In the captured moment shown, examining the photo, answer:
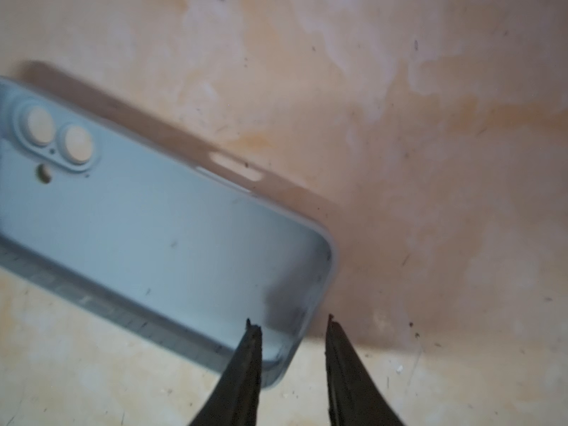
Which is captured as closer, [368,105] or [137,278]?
[368,105]

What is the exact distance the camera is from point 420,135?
86 mm

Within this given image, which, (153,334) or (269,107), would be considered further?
(153,334)

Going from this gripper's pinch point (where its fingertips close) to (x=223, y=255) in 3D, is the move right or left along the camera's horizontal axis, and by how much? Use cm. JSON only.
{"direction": "left", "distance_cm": 2.9}

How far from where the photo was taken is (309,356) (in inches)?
4.27

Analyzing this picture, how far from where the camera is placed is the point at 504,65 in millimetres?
78

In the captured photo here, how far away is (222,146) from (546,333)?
0.490ft

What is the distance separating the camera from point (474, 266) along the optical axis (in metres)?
0.092

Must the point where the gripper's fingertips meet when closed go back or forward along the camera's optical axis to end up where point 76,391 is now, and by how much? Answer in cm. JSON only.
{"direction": "forward", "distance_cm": 3.3}

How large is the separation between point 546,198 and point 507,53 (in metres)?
0.051

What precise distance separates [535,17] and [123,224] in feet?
0.561

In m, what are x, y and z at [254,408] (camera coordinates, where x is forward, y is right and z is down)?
(0.083, -0.010, 0.062)

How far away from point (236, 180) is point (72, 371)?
0.127m

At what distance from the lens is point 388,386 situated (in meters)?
0.106

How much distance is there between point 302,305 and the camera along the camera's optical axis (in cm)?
10.4

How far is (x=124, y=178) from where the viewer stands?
0.104 metres

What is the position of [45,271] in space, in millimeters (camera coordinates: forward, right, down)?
(115, -110, 25)

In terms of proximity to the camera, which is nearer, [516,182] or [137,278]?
[516,182]

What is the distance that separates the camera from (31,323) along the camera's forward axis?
0.406 ft

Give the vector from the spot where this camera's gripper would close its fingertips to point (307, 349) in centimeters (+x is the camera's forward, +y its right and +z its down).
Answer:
(1.2, 0.8, 0.9)

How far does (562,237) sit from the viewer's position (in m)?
0.086

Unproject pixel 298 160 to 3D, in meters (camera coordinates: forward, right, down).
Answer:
(0.093, 0.006, -0.019)

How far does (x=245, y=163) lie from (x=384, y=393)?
0.371ft

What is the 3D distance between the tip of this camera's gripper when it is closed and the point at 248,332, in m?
0.019
